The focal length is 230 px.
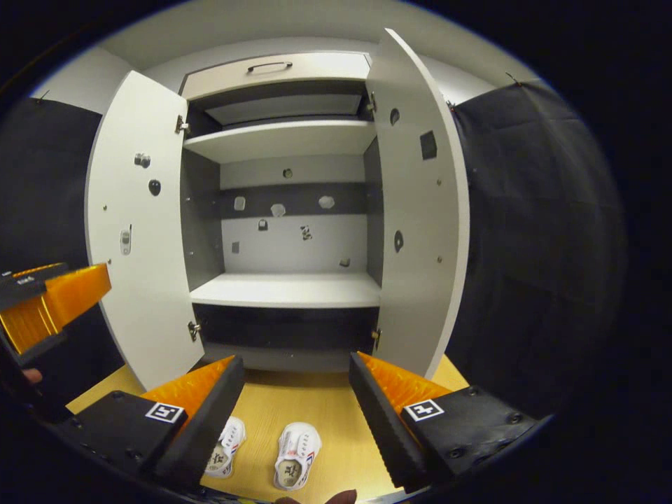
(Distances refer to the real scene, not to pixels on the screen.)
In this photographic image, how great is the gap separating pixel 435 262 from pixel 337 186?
0.541 metres

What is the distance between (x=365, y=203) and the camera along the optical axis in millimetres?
734

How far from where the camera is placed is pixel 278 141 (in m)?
0.514

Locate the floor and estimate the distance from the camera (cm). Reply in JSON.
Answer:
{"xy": [334, 398], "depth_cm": 49.8}

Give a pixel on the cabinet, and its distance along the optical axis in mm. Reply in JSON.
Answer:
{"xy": [286, 290], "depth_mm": 554}

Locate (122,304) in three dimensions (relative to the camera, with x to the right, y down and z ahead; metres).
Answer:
(-0.340, 0.099, 0.230)

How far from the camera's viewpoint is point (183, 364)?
0.372 m

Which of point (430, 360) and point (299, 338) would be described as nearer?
point (430, 360)

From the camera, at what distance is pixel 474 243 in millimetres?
938

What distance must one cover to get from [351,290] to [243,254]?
0.409 metres

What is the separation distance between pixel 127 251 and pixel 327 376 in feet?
2.142

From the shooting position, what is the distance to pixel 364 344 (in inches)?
23.65

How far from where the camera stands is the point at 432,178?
248 millimetres

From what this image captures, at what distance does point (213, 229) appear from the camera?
2.095 feet

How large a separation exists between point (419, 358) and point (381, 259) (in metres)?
0.319

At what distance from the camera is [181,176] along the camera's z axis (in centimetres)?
42.4

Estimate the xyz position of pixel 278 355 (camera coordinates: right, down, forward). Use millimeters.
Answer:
(-142, 316, 526)

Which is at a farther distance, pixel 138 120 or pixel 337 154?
pixel 337 154

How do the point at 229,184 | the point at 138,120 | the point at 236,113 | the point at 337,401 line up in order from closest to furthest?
the point at 138,120
the point at 337,401
the point at 236,113
the point at 229,184
